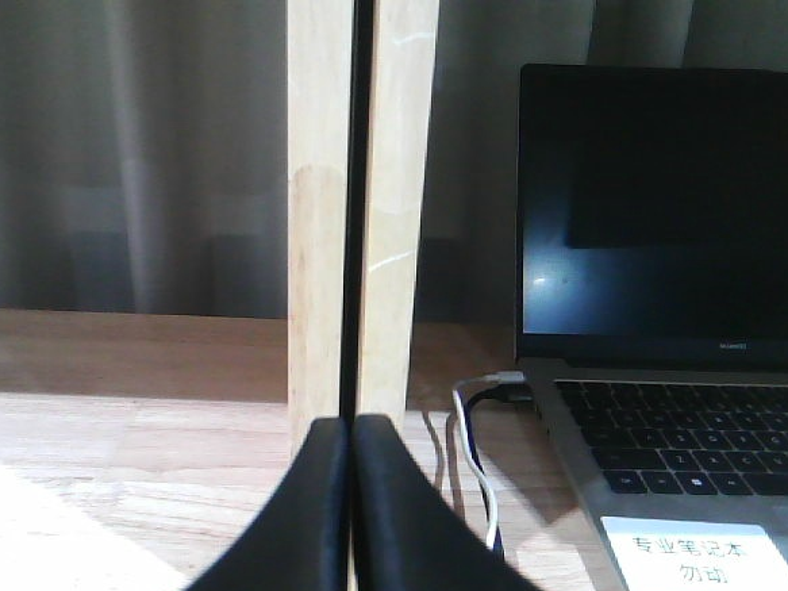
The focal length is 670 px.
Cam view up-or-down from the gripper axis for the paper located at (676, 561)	Down
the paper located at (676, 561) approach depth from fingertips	13.8 cm
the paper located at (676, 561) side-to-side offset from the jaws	Right 15.5 cm
